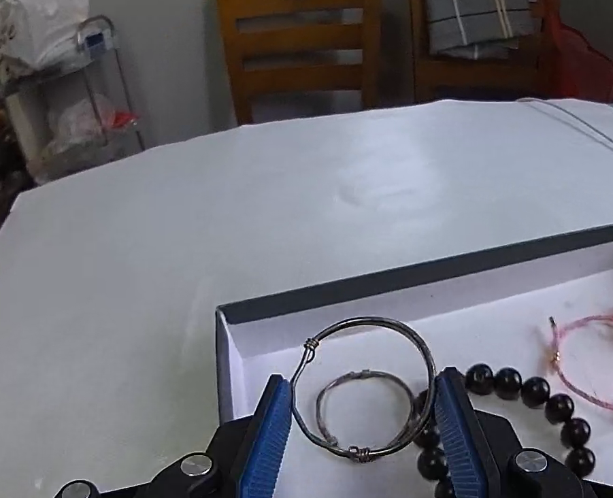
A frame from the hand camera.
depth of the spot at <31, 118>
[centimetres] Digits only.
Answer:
101.3
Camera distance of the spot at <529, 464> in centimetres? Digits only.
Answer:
6.6
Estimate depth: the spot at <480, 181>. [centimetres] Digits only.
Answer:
32.8
